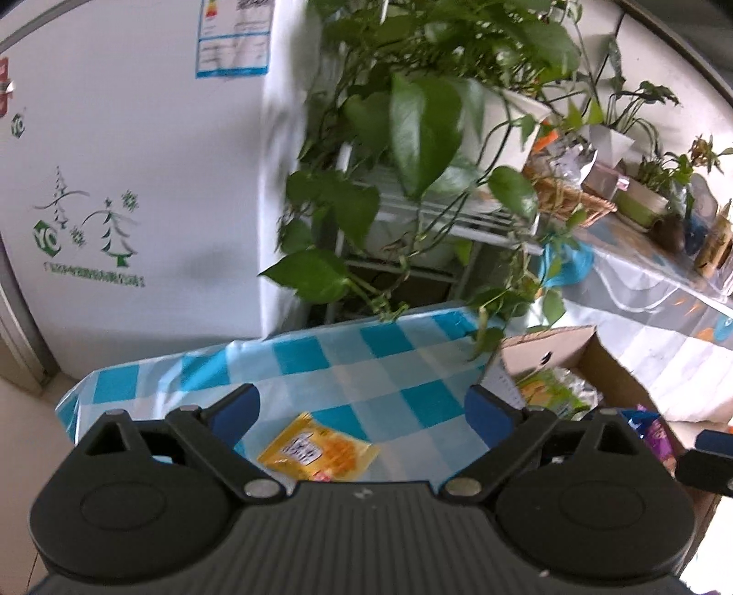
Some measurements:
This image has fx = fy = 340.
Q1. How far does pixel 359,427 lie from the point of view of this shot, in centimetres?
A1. 31.0 cm

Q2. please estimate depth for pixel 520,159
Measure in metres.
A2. 0.347 m

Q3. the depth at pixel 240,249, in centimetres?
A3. 31.4 cm

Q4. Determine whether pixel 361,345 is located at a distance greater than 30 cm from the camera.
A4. yes

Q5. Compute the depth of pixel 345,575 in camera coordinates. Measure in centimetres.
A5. 3.9 cm

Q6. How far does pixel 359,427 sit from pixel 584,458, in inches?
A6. 10.5 in

